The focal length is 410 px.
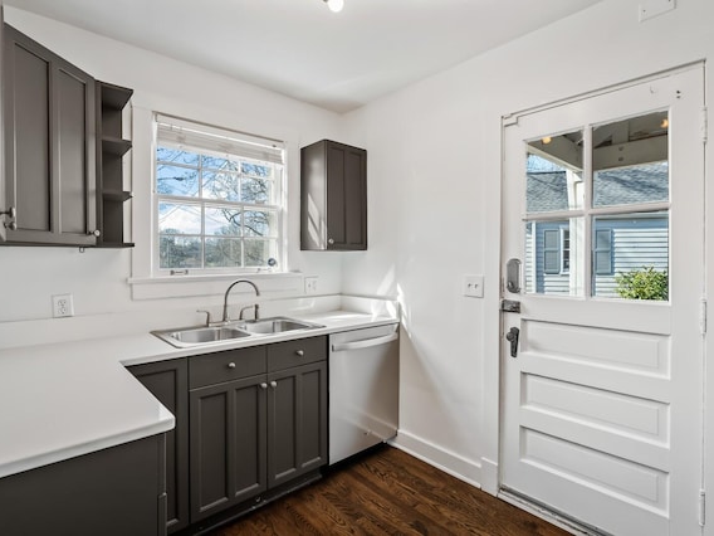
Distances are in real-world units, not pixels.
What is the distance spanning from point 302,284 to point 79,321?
1394 mm

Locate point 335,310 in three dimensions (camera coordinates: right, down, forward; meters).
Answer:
(-0.17, 0.34, 3.27)

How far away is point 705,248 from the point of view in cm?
160

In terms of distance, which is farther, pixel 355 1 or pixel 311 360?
pixel 311 360

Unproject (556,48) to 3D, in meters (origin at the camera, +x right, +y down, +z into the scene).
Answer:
(1.00, -1.10, 2.03)

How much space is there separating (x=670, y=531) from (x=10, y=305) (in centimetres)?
312

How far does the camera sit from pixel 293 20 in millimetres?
2046

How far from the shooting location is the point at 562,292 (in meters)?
2.02

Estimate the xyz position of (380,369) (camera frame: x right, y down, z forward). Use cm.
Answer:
(16, 68, 275)

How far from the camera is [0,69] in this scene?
1033 mm

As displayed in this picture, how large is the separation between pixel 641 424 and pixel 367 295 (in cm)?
185

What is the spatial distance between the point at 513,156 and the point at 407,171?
0.77 m

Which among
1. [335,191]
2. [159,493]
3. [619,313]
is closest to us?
[159,493]

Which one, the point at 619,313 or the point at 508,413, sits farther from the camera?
the point at 508,413

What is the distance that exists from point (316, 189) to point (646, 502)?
2.52 metres

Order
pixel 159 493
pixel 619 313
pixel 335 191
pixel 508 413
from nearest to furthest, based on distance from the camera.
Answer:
pixel 159 493
pixel 619 313
pixel 508 413
pixel 335 191

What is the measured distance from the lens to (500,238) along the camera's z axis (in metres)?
2.25

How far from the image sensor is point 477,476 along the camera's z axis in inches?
93.3

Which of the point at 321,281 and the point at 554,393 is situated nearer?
the point at 554,393

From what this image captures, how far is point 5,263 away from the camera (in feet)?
6.39

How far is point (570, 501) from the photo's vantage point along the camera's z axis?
199 centimetres

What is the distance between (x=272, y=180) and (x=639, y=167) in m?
2.24

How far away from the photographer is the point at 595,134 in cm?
193
